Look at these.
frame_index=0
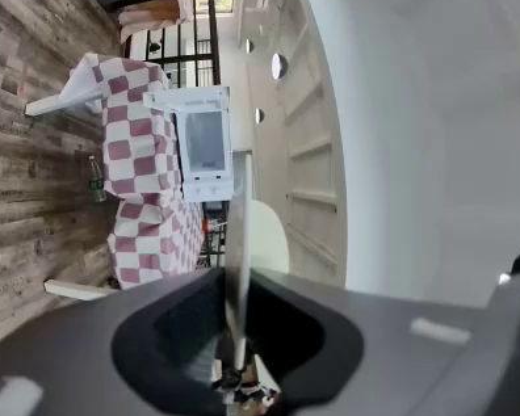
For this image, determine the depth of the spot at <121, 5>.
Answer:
97.6 cm
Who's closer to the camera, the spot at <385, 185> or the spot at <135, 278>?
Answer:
The spot at <135, 278>
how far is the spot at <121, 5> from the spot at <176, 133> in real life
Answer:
178.7 cm
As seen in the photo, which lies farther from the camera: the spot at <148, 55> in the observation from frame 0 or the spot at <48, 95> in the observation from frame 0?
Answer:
The spot at <148, 55> in the observation from frame 0
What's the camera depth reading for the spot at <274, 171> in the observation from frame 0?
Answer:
594.5 cm
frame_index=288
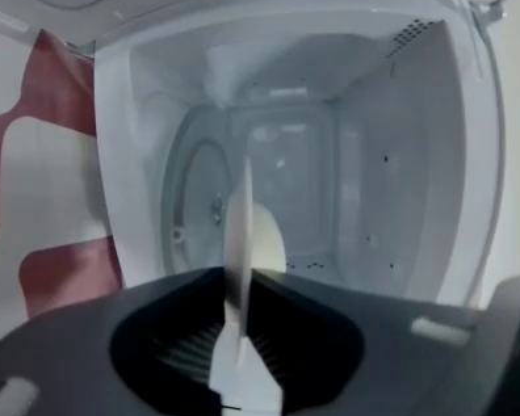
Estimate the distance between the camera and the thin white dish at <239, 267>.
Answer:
9.6 cm
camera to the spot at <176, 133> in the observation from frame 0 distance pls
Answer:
82.6 cm
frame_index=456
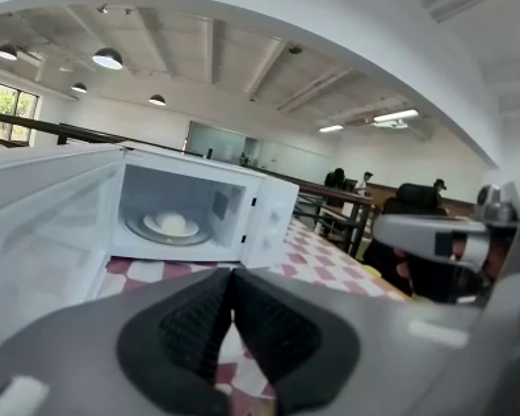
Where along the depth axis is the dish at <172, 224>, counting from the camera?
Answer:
49.5 cm
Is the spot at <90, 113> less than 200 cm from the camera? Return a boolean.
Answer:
False
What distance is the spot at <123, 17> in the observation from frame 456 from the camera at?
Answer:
190.2 cm
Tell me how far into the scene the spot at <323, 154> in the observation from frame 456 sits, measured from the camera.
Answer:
560.1 cm
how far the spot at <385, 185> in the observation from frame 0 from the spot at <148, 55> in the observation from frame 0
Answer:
300.9 cm
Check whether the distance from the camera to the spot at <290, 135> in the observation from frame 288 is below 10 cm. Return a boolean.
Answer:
False
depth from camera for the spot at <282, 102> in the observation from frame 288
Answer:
29.2 cm
